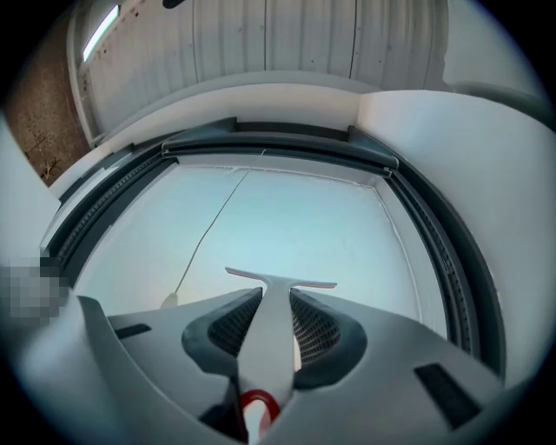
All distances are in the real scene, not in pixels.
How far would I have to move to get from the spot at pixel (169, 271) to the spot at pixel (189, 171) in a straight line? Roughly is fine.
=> Roughly 0.40 m in a straight line.
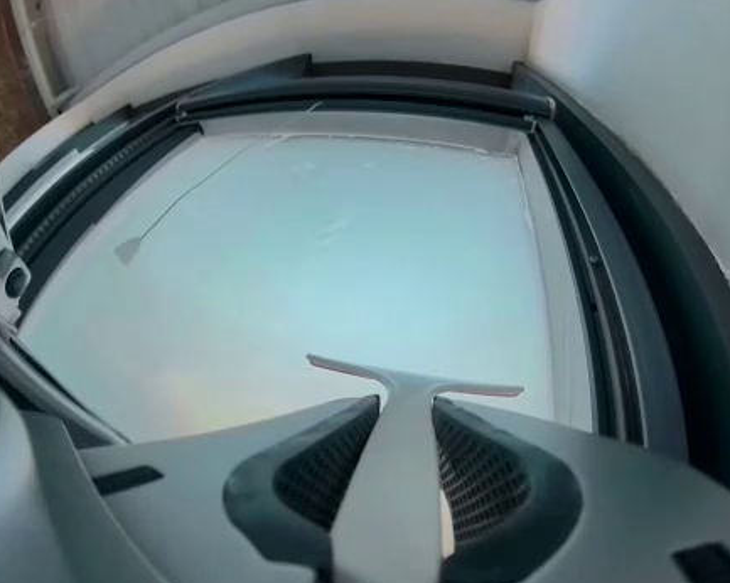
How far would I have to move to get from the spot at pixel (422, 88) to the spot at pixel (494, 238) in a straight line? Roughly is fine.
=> Roughly 0.29 m in a straight line.
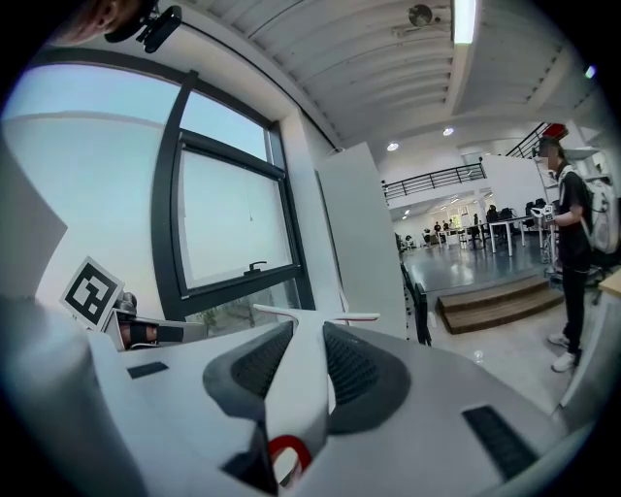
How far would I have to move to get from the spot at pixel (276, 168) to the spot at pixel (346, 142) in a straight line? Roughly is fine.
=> Roughly 1.75 m in a straight line.
